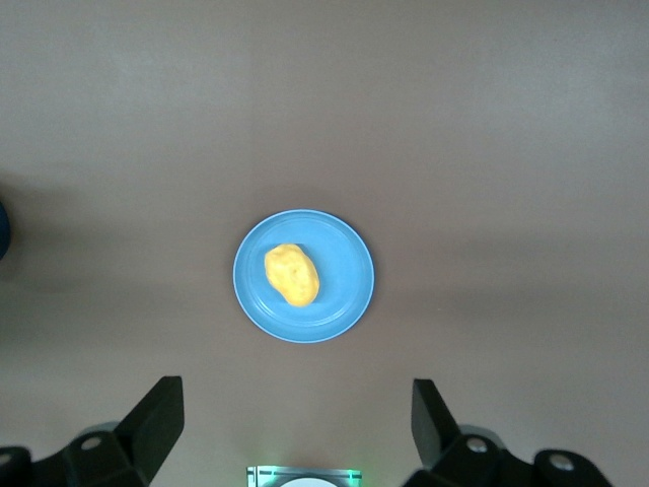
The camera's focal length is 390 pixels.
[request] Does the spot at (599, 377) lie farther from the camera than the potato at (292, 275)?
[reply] Yes
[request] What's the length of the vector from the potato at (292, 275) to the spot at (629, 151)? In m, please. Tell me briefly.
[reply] Straight-line distance, the potato at (292, 275) to the spot at (629, 151): 0.479 metres.
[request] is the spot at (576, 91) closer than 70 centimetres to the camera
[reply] Yes
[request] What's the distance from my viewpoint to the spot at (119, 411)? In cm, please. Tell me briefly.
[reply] Looking through the camera, the spot at (119, 411) is about 64.0 centimetres away.
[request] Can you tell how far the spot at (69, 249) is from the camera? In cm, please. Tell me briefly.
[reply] Measured from the camera, the spot at (69, 249) is 57.4 centimetres away.
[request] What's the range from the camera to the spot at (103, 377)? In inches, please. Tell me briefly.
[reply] The spot at (103, 377) sits 24.6 inches from the camera.
